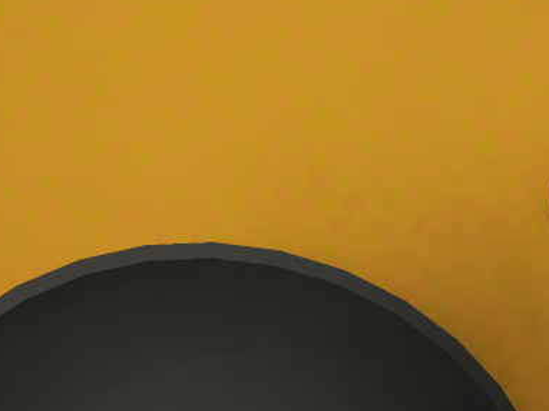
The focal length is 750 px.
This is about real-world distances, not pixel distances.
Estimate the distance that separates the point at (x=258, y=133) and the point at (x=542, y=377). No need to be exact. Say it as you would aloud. Nine centimetres
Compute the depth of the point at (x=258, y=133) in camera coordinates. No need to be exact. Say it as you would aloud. Seventeen centimetres
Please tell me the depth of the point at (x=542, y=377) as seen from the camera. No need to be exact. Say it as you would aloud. Seventeen centimetres
